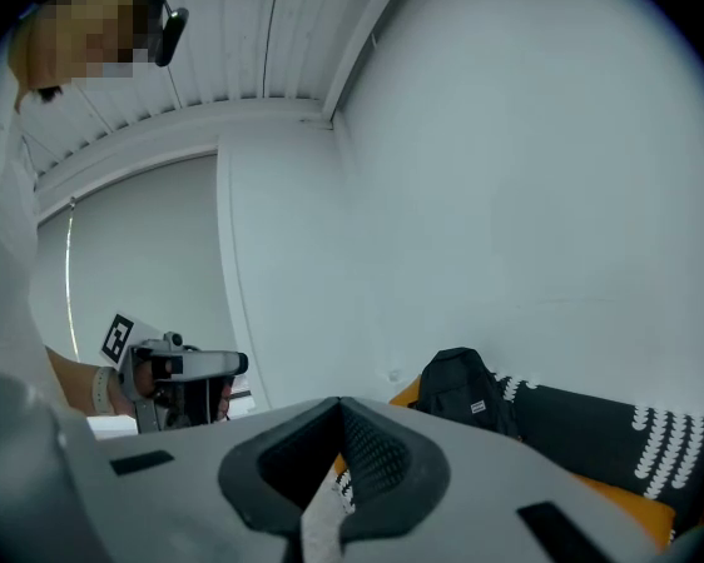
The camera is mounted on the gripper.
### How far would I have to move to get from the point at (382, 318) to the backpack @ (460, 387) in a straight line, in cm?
84.8

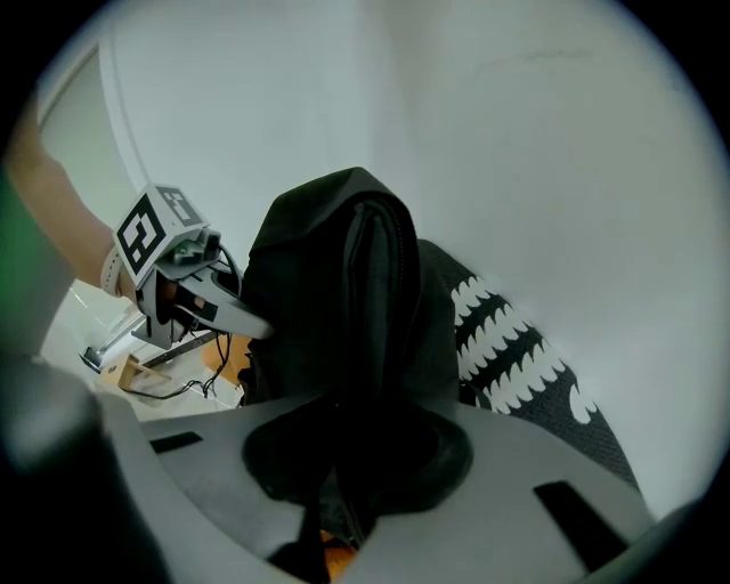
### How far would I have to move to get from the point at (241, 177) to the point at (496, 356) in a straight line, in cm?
106.2

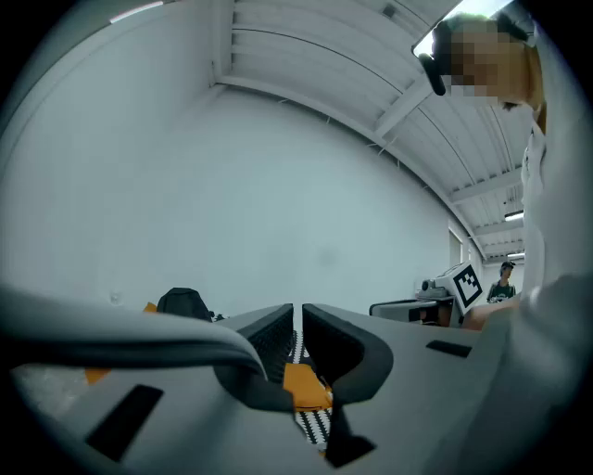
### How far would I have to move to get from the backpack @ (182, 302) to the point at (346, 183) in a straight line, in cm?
151.7

